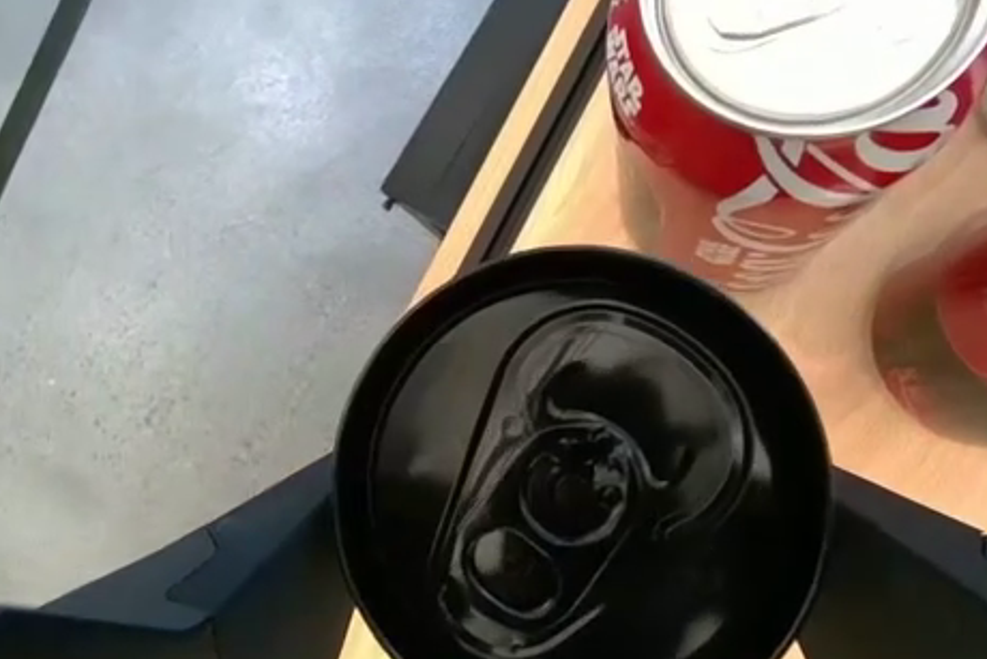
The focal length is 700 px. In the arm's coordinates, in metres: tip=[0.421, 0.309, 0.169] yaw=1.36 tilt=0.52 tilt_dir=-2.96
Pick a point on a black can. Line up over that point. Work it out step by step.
Black can: pixel (586, 492)
Spot straight below the gripper: (540, 481)
Gap right in the image ≈ 0.008 m
Gap up in the image ≈ 0.000 m
Image right, in the arm's axes = (cos(yaw), sin(yaw)) = (cos(1.36), sin(1.36)) = (0.209, 0.978)
Image up, in the arm's axes = (-sin(yaw), cos(yaw)) = (-0.978, 0.209)
Move = gap right × image right + gap up × image up = 0.008 × (0.209, 0.978) + 0.000 × (-0.978, 0.209) = (0.002, 0.008) m
Target = tip + move = (0.421, 0.309) + (0.002, 0.008) = (0.423, 0.317) m
Distance to move = √(0.002² + 0.008²) = 0.008 m
Already lined up (within 0.02 m)? 0.008 < 0.02, so yes
